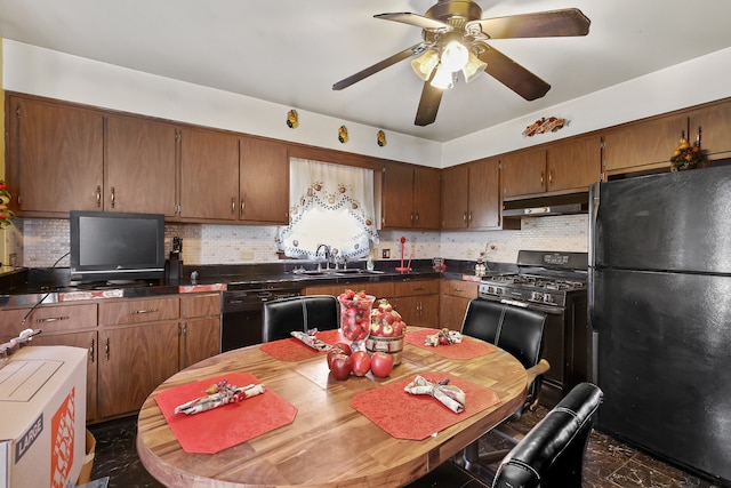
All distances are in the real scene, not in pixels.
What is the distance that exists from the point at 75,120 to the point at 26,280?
1.20m

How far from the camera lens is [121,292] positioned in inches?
91.2

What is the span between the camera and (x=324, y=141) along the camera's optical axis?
3.55 meters

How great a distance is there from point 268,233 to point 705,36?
3521 mm

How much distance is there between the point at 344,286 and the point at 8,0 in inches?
110

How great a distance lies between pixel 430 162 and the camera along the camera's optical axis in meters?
4.32

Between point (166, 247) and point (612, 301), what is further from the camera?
point (166, 247)

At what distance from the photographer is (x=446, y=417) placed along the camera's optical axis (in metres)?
0.96

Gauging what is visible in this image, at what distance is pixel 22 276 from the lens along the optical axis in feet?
7.97

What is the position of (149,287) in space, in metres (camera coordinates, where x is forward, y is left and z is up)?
(2.42, 1.50, -0.30)

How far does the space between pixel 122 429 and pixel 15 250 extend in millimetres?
1464

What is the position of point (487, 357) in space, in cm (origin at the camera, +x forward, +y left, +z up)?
(149, -52, -49)

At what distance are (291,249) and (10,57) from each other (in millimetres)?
2422

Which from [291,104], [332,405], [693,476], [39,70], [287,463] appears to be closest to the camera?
[287,463]

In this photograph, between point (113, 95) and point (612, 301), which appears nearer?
point (612, 301)

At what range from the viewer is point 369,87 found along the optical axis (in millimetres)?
2842

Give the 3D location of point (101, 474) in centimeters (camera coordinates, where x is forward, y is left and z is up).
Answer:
(188, 142, -124)

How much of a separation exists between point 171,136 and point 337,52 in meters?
1.50

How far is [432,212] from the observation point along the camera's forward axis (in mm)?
4297

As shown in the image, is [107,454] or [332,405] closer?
[332,405]

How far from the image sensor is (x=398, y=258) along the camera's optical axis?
4.37 meters

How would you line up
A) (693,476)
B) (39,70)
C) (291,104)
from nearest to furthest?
(693,476), (39,70), (291,104)

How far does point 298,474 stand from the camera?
72 centimetres
